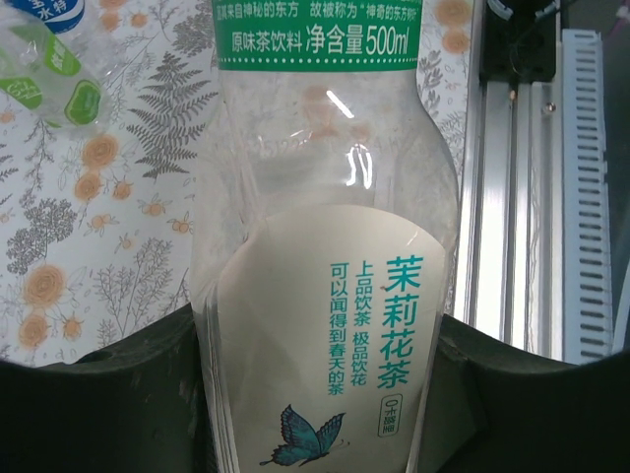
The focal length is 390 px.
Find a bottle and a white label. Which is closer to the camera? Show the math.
Bottle: pixel (42, 74), depth ~ 33.0 cm
White label: pixel (331, 290), depth ~ 6.6 cm
Depths: 6.6 < 33.0
Answer: white label
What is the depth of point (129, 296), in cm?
35.8
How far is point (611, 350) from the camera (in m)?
0.308
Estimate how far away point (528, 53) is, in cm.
38.2
